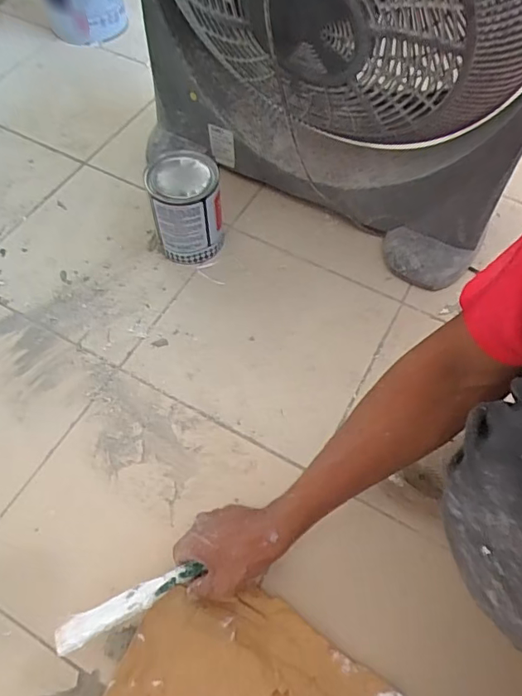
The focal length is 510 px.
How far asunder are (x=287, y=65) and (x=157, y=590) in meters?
0.651

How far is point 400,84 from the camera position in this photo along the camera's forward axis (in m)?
0.609

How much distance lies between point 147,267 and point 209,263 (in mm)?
99

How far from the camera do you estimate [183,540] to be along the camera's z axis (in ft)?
1.709

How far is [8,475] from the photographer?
62.5cm

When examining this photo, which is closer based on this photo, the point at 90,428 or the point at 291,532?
the point at 291,532

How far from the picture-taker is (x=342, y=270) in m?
0.799

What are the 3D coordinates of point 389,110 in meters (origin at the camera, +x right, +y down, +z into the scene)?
(0.164, -0.304, 0.647)

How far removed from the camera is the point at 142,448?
0.646 meters

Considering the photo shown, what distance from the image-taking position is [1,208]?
88.1 centimetres

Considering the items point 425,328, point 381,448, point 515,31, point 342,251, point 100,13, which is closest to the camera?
point 381,448

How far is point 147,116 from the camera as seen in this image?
1.015 meters

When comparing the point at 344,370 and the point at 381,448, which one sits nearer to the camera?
the point at 381,448

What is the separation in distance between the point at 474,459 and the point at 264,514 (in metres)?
0.325

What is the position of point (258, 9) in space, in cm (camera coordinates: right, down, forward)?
(-0.4, -44.4, 66.4)

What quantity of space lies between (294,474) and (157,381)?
22.7 cm

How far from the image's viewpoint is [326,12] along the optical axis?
1.935 feet

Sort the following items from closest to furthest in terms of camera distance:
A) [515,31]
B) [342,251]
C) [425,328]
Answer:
[515,31] < [425,328] < [342,251]

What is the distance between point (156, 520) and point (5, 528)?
0.577 ft

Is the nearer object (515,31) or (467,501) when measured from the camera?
(467,501)

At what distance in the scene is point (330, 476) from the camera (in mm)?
468

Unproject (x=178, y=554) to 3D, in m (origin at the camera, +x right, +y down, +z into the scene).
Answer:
(-0.088, 0.220, 0.538)

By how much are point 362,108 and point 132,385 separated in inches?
19.01
